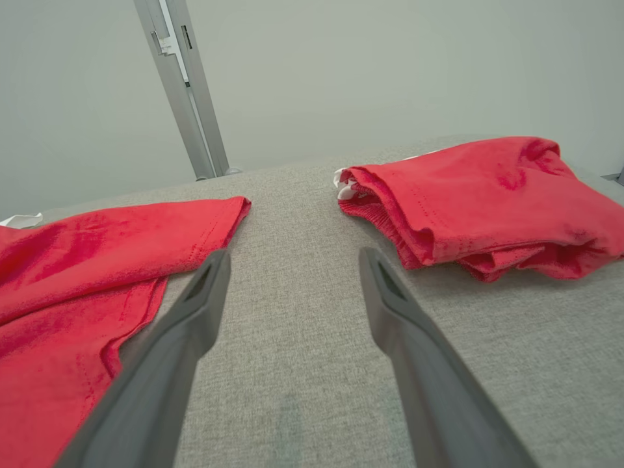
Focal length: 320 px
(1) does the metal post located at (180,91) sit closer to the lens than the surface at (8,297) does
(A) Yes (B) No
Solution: B
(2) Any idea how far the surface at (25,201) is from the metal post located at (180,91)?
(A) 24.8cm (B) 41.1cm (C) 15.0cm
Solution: B
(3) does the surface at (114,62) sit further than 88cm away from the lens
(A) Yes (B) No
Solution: B
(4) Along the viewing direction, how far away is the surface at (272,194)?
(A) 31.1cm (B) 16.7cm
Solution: A
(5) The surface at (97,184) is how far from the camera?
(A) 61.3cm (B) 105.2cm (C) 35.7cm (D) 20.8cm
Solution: A
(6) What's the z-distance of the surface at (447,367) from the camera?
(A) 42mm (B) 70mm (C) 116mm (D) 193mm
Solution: B
